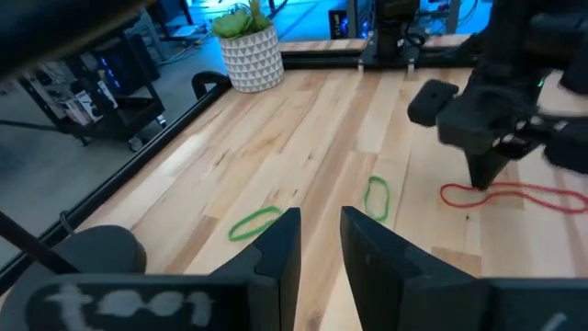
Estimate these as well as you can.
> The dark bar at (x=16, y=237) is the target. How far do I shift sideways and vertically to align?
left by 28.8 centimeters / down by 10.9 centimeters
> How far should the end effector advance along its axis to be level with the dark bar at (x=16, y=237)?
approx. 15.4 centimeters
